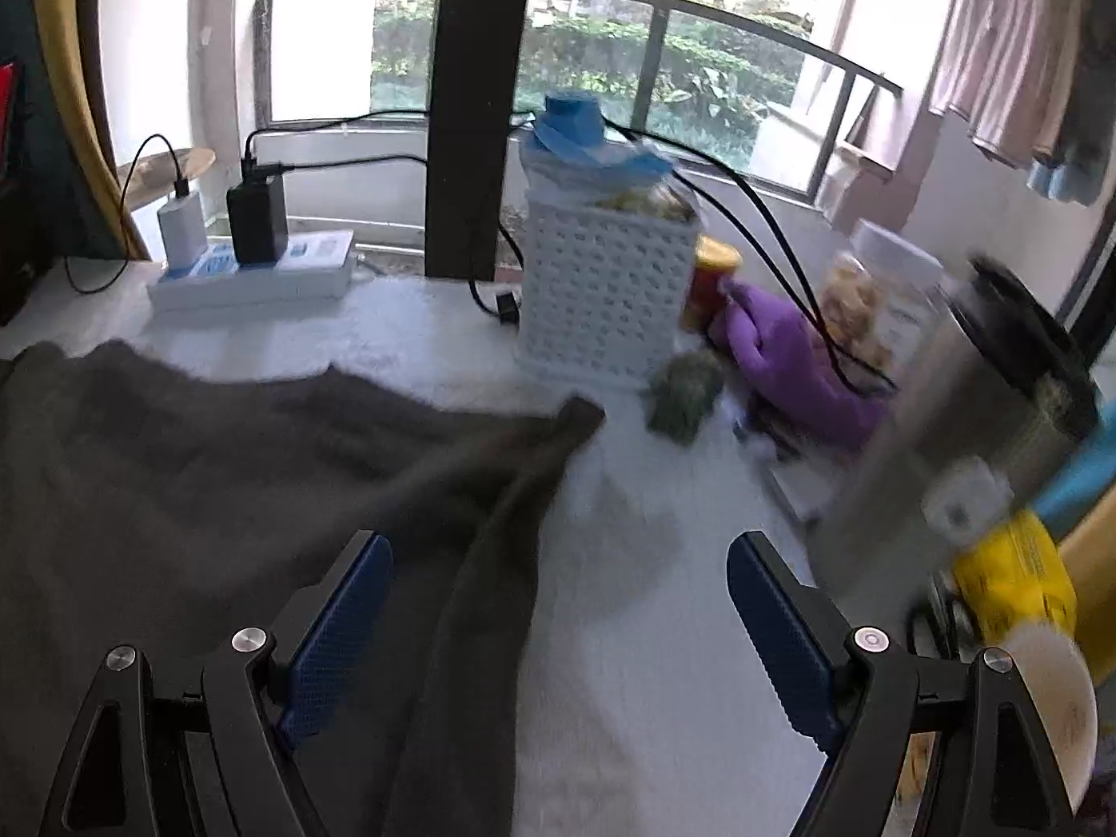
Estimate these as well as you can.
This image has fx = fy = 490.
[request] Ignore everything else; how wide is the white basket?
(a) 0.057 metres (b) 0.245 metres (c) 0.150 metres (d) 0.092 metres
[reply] d
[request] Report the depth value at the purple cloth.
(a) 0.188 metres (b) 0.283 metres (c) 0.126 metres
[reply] b
